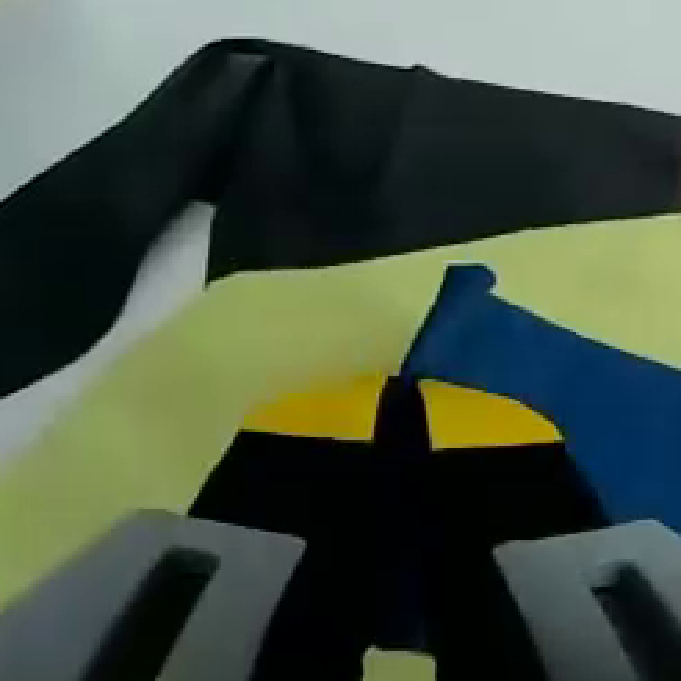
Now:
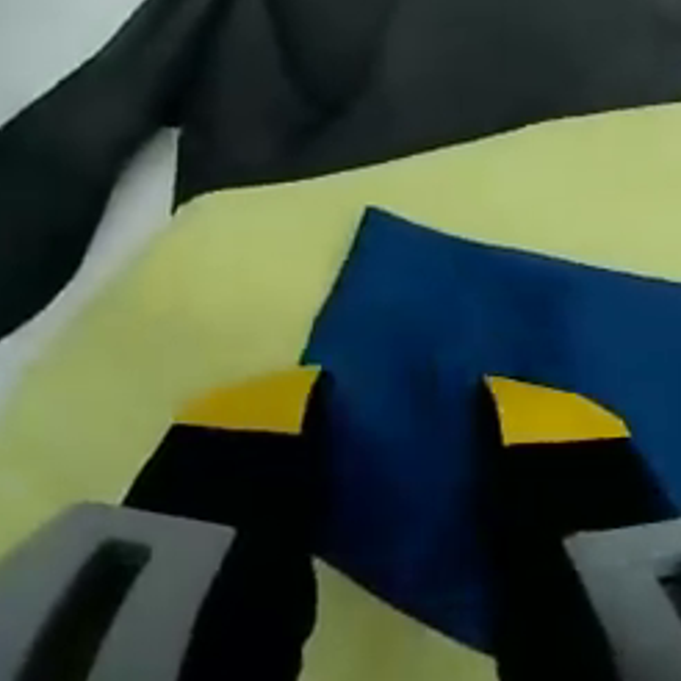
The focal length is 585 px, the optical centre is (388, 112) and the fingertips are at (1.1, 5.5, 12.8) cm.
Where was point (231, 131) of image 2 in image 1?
[259, 215]
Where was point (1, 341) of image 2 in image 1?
[35, 384]
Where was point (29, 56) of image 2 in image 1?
[54, 114]
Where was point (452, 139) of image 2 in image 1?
[448, 240]
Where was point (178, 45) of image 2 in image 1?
[208, 127]
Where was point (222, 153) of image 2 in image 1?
[251, 235]
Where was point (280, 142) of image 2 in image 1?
[301, 231]
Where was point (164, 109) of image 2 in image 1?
[198, 186]
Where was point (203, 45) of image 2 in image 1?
[235, 131]
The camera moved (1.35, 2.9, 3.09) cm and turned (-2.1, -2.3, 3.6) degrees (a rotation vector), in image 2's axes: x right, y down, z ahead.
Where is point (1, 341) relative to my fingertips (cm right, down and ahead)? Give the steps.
In image 1: (35, 384)
Lens distortion: too large to triangulate
Depth by eye ~ 16.8 cm
Right of the camera ~ -14.2 cm
Down from the camera ~ 8.4 cm
Offset = (right, down, depth) - fingertips = (-14.2, 8.4, 16.8) - (1.1, 5.5, 12.8) = (-15.3, 2.9, 4.0) cm
If I closed now, would that point be between the fingertips? no
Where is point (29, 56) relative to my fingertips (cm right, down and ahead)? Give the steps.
In image 1: (54, 114)
Lens distortion: too large to triangulate
Depth by eye ~ 26.0 cm
Right of the camera ~ -18.6 cm
Down from the camera ~ -2.9 cm
Offset = (right, down, depth) - fingertips = (-18.6, -2.9, 26.0) - (1.1, 5.5, 12.8) = (-19.7, -8.4, 13.2) cm
If I closed now, would that point be between the fingertips? no
